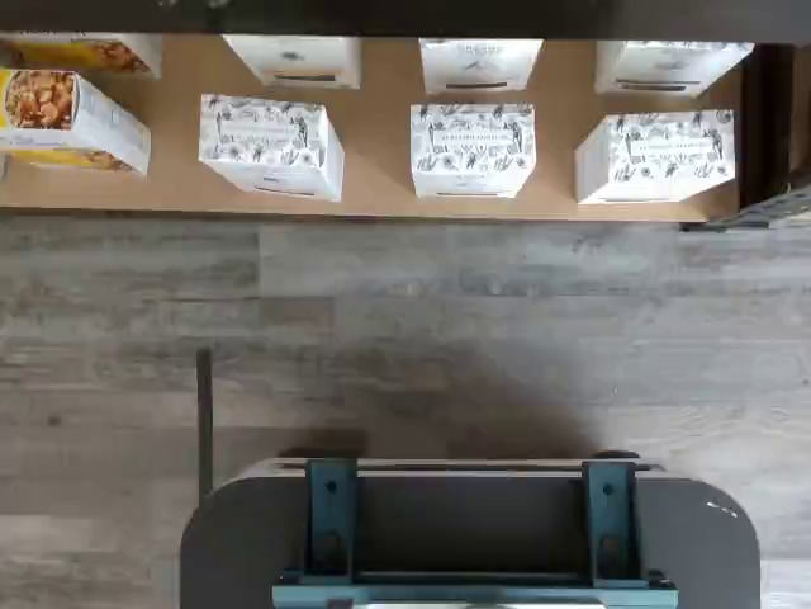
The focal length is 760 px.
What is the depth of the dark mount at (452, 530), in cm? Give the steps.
Physical size: about 49.5 cm
Opposite edges: (184, 530), (754, 530)
Size in pixels = 754 - 184 = 570 px
Distance = focal length * physical size / size in pixels = 760 * 49.5 / 570 = 66.0 cm
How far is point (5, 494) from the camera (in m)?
1.01
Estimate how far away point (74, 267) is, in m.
1.00
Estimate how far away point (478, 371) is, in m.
0.99
